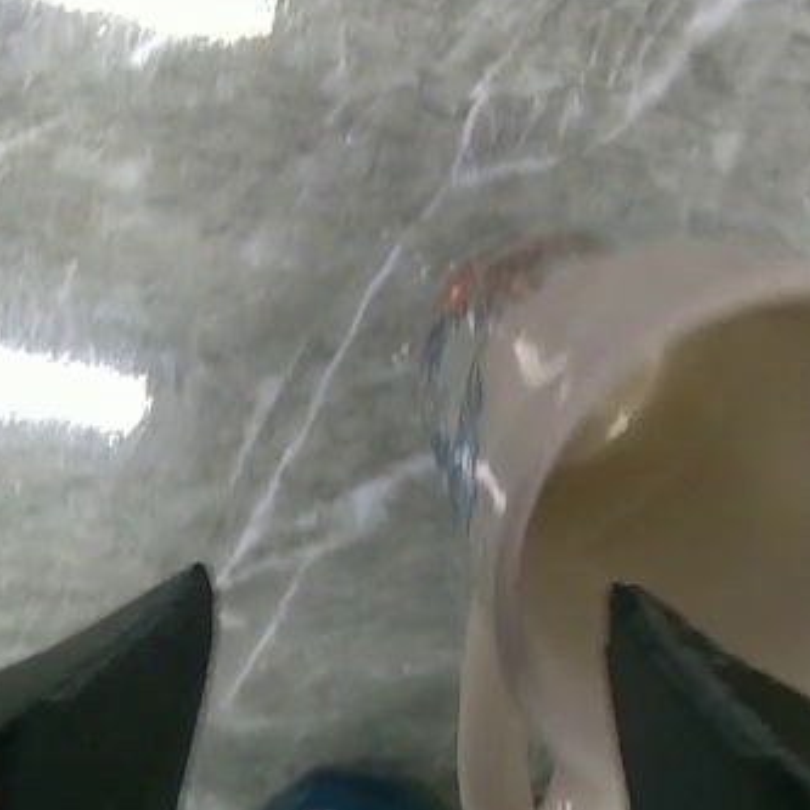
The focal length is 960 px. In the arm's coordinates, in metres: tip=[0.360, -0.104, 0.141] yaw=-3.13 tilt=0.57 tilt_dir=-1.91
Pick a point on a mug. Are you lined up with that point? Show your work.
Mug: pixel (794, 448)
Spot straight below the gripper: (331, 395)
Offset right in the image ≈ 0.090 m
Offset up in the image ≈ 0.007 m, ignoring height (the point only appears below the landing spot because of the viewpoint)
Image right, in the arm's axes = (cos(yaw), sin(yaw)) = (cos(-3.13), sin(-3.13)) = (-1.000, -0.012)
Image up, in the arm's axes = (-sin(yaw), cos(yaw)) = (0.012, -1.000)
Move = offset right × image right + offset up × image up = 0.090 × (-1.000, -0.012) + 0.007 × (0.012, -1.000) = (-0.090, -0.008) m
Target = tip + move = (0.360, -0.104) + (-0.090, -0.008) = (0.270, -0.112) m
Distance to move = √((-0.090)² + (-0.008)²) = 0.090 m
Lined up (within 0.02 m)? 0.090 ≥ 0.02, so no
